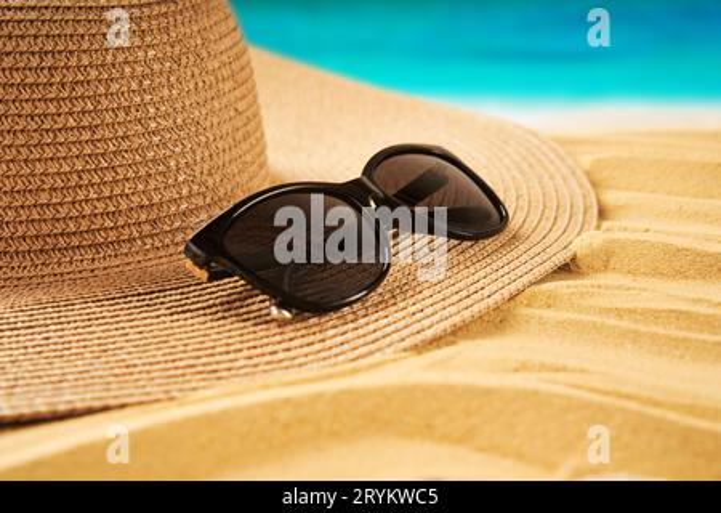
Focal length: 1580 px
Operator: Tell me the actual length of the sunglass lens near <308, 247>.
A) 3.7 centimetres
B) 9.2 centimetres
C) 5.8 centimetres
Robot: C
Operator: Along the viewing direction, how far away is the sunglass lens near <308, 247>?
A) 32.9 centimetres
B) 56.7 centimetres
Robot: B
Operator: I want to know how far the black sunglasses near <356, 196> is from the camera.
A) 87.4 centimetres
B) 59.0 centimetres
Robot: B
